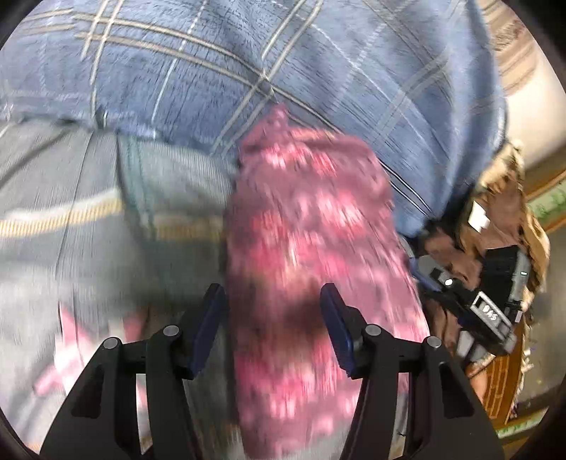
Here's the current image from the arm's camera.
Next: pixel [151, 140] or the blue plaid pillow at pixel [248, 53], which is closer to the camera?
The blue plaid pillow at pixel [248, 53]

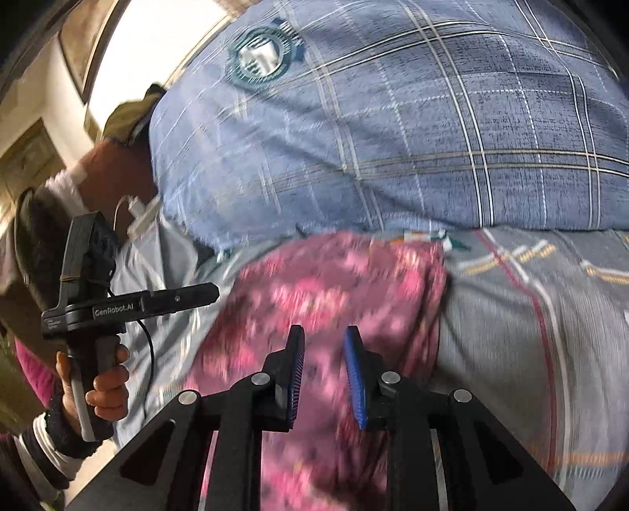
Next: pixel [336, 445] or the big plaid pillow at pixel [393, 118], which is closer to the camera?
Pixel [336, 445]

